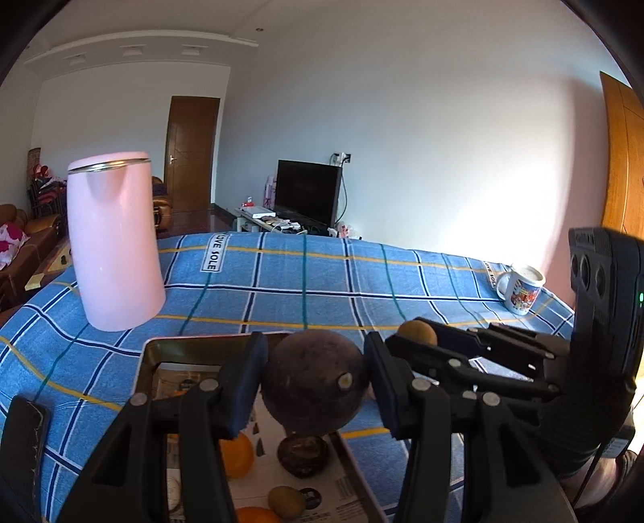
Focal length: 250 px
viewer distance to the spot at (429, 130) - 113.2 centimeters.
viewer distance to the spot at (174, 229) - 298.8 centimeters.
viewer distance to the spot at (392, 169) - 140.6 centimeters.
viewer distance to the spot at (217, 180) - 387.6 centimeters.
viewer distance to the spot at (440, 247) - 127.4 centimeters.
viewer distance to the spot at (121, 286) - 22.9 centimeters.
